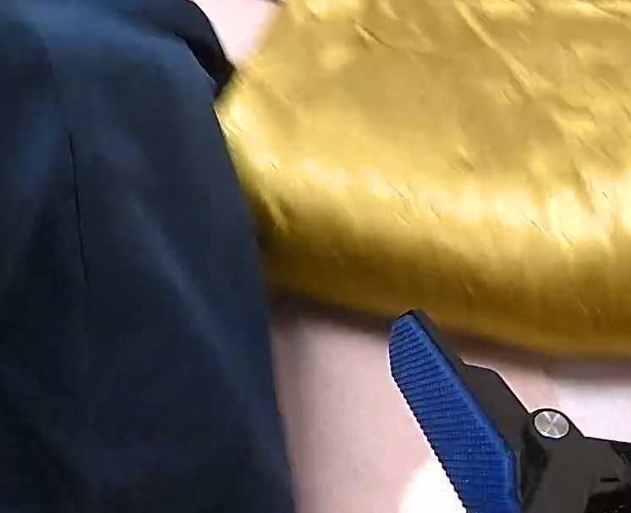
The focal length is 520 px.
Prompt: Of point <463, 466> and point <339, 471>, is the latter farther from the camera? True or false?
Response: True

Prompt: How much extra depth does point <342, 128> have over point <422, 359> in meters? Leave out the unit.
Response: 0.149

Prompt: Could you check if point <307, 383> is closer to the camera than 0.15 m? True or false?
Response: False

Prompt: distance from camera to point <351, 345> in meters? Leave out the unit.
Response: 0.283

